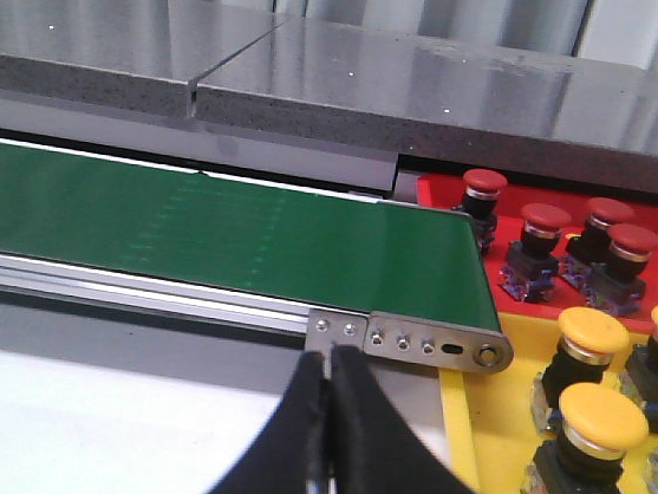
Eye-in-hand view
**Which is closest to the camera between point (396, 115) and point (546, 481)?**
point (546, 481)

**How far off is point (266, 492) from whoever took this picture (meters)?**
0.069

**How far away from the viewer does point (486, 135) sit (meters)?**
0.584

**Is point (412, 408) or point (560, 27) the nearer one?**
point (412, 408)

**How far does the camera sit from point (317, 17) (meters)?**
1.180

